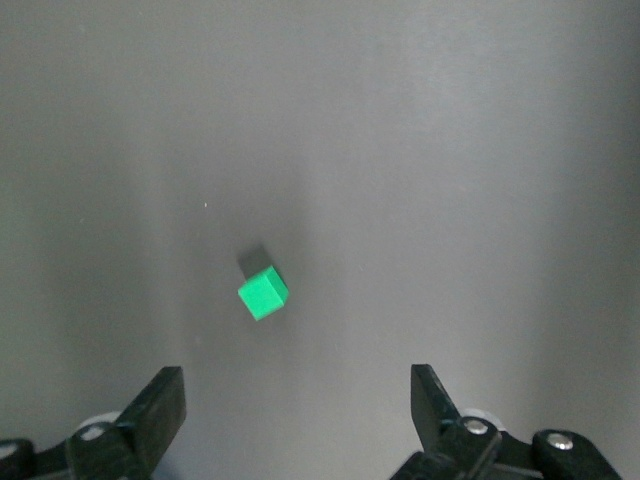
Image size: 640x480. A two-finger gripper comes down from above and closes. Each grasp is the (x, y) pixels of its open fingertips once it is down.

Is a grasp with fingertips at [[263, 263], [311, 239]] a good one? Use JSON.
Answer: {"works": false, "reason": "finger_hits_object"}

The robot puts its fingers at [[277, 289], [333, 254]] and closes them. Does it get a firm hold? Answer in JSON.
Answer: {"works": false, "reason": "finger_hits_object"}

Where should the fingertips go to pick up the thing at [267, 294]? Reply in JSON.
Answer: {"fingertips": [[234, 276], [294, 306]]}

